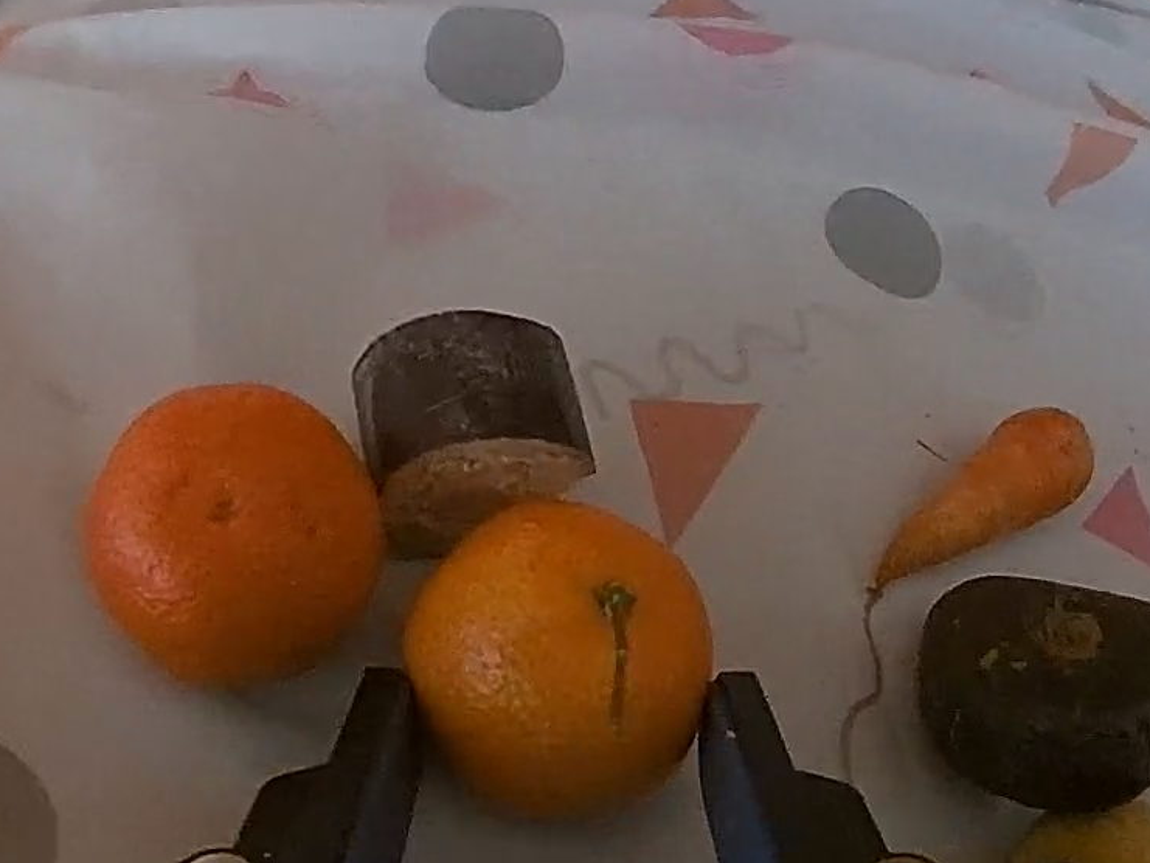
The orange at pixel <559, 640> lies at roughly 10.6 centimeters from the camera.
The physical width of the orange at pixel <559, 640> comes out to 3.6 centimeters.
